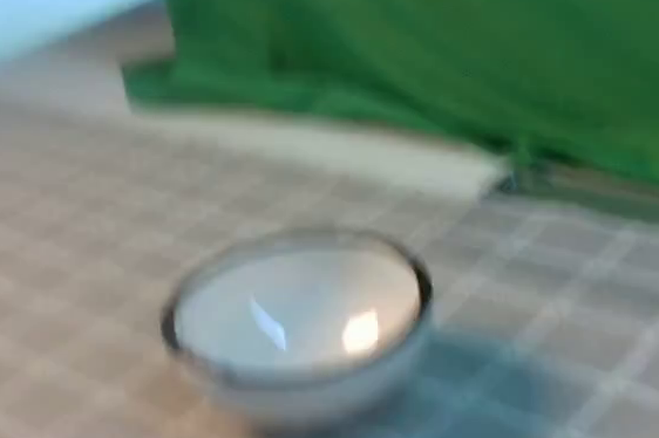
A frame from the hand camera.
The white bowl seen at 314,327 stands 5.1 cm high.
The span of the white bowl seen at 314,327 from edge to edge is 10.8 cm.
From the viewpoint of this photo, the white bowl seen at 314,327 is 46.0 cm away.
